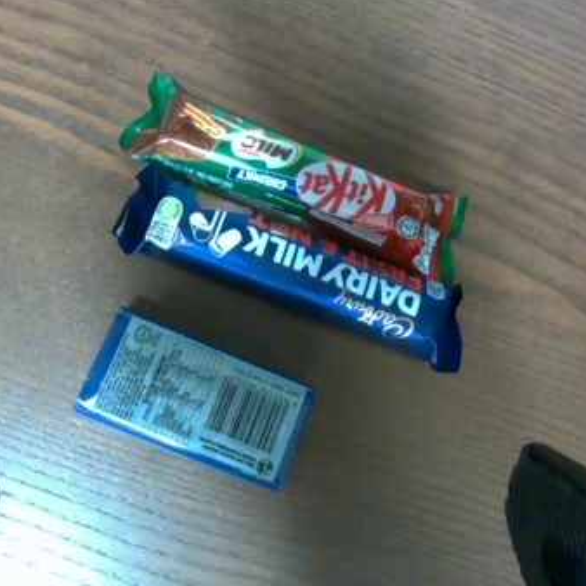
Operator: From the tips of the fingers, how far is it to the small box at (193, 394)?
Robot: ~10.2 cm
